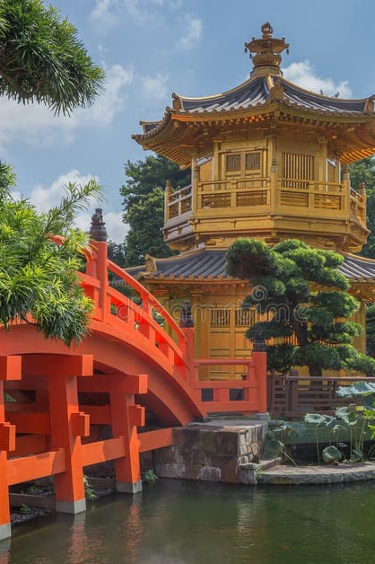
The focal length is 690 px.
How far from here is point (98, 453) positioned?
1035cm

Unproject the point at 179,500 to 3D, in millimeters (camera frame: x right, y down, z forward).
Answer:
(-119, 3394, 10625)

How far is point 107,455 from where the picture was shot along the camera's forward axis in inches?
417

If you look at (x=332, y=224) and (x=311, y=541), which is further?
(x=332, y=224)

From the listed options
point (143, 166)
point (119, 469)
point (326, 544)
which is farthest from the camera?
point (143, 166)

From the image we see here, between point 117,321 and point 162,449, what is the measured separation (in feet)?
11.0

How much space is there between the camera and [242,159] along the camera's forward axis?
16840mm

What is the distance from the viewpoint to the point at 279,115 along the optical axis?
51.9 feet

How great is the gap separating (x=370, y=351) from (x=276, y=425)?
1149 centimetres

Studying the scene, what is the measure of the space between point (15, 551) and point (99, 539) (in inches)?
41.6

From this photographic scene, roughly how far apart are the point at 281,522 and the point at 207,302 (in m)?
7.98

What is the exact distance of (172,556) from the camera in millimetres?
7981

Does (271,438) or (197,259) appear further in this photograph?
(197,259)

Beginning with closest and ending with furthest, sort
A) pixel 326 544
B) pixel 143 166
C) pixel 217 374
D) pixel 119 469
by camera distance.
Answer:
pixel 326 544, pixel 119 469, pixel 217 374, pixel 143 166

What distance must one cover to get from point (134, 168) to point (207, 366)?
861 inches

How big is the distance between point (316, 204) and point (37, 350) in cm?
963

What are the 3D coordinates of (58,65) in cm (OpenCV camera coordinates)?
(-116, -195, 634)

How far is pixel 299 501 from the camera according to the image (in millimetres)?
10437

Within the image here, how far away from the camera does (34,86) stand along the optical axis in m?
6.62

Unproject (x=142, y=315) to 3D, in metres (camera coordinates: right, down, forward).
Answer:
(-0.71, 0.53, 10.87)

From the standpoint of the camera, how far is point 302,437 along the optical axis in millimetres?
12656

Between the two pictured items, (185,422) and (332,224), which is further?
(332,224)

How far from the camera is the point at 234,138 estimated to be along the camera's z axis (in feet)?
55.5
